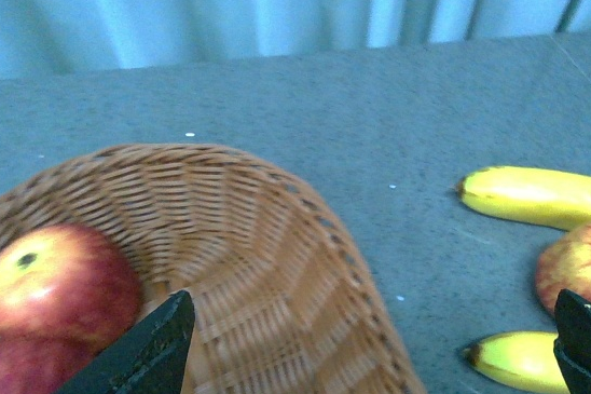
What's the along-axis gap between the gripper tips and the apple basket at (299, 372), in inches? Roughly 3.5 inches ahead of the tips.
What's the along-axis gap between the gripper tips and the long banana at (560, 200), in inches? Roughly 7.6 inches ahead of the tips.
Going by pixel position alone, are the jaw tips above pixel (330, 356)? Yes.
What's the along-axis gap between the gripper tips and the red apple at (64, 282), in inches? Roughly 3.3 inches ahead of the tips.
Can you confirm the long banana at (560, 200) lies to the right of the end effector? yes
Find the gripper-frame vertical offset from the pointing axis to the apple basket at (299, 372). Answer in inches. Shift 5.3 inches down.
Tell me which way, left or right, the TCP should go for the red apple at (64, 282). My answer: left.
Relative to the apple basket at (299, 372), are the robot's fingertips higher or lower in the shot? The robot's fingertips are higher in the shot.
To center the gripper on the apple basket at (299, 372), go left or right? Left, judging by the image.
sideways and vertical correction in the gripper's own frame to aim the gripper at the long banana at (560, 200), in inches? It's 6.2 inches right and 3.2 inches down.
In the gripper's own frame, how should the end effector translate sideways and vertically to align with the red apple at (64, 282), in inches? You'd move 5.4 inches left and 2.6 inches down.
